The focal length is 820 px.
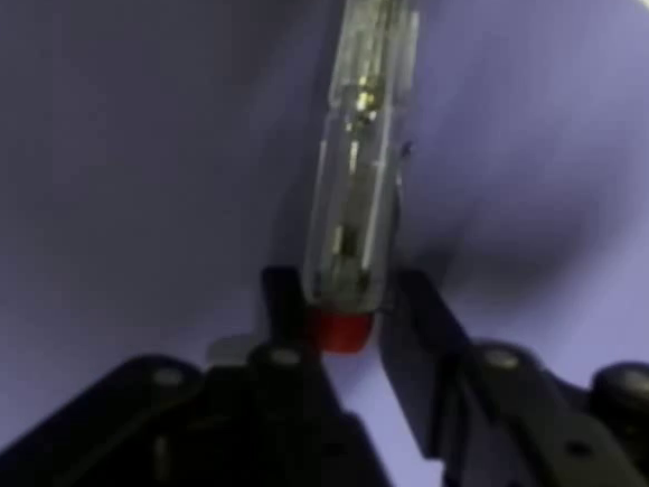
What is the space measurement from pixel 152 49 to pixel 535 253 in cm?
9.3

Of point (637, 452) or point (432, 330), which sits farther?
point (432, 330)

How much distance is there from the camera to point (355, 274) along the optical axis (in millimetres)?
163

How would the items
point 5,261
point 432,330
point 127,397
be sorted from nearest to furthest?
point 127,397 → point 432,330 → point 5,261

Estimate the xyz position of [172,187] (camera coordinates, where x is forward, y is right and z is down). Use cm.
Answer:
(17.1, -3.2, -1.2)

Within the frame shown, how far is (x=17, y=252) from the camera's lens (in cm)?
16.8

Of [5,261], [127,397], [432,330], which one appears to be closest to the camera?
[127,397]

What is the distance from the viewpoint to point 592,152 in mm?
186

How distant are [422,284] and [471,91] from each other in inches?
1.76

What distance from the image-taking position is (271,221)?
0.176 metres

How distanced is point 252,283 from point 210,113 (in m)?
0.038

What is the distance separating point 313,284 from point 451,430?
1.64 inches

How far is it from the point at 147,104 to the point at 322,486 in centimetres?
10.0

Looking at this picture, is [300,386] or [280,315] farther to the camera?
[280,315]

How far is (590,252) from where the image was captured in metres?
0.190

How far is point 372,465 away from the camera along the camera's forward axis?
0.097 metres

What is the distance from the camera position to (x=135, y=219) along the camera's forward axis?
0.171 meters

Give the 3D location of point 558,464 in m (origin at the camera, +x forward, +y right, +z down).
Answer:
(0.100, 0.027, 0.025)

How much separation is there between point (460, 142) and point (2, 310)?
10.4 centimetres

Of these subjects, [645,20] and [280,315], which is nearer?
[280,315]

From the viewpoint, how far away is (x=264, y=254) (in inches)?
6.98

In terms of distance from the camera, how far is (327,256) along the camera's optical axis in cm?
16.4

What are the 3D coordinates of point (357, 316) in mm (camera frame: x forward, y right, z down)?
(164, 6, 14)
